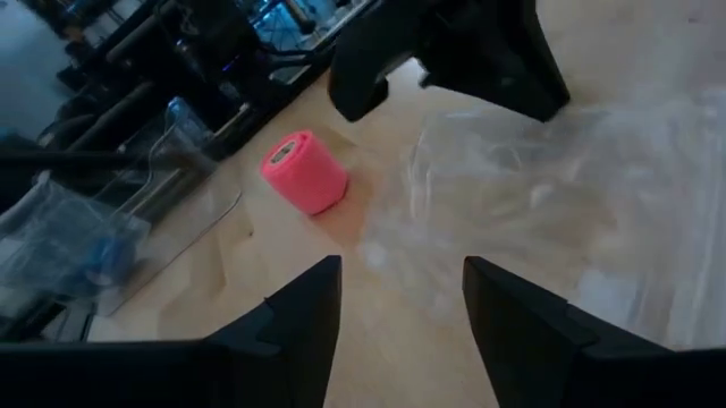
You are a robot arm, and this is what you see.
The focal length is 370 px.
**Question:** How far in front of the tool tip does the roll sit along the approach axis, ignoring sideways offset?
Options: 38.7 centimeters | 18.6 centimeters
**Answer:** 18.6 centimeters

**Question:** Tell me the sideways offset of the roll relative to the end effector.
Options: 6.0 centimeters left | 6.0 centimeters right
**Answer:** 6.0 centimeters left

